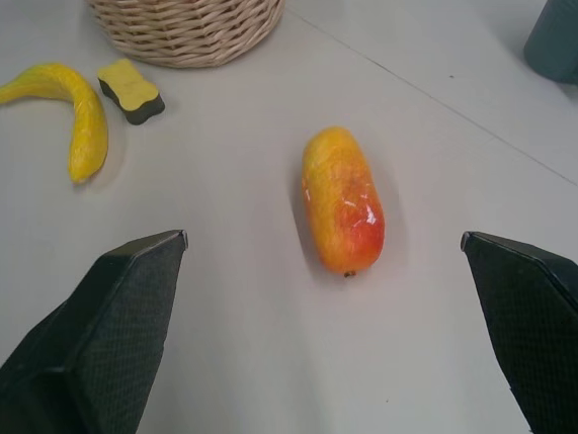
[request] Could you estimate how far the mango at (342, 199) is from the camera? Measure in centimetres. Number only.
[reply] 26.0
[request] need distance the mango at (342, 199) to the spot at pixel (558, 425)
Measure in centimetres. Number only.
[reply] 19.9
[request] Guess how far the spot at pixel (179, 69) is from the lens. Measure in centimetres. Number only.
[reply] 38.7
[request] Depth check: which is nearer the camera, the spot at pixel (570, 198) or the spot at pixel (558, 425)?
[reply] spot at pixel (558, 425)
